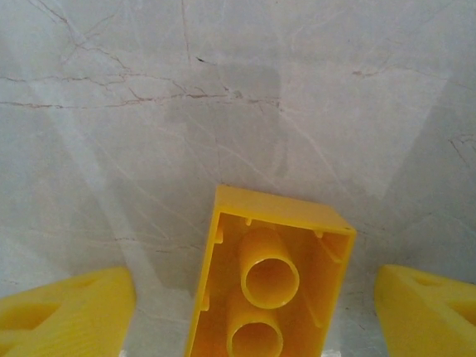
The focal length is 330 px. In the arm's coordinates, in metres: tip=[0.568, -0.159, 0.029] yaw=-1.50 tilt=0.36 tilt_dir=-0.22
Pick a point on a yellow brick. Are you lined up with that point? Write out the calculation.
Yellow brick: at (270, 278)
Spot straight below the gripper: (252, 282)
Error right in the picture ≈ 0.004 m
Error up in the picture ≈ 0.008 m
Picture right, in the arm's axes = (cos(yaw), sin(yaw)) = (cos(-1.50), sin(-1.50)) = (0.071, -0.997)
Picture up, in the arm's axes = (-sin(yaw), cos(yaw)) = (0.997, 0.071)
Move = error right · picture right + error up · picture up = 0.004 · (0.071, -0.997) + 0.008 · (0.997, 0.071) = (0.008, -0.003) m
Target = tip + move = (0.568, -0.159) + (0.008, -0.003) = (0.576, -0.162) m
Distance to move = √(0.008² + (-0.003)²) = 0.009 m
Lined up (within 0.02 m)? 0.009 < 0.02, so yes
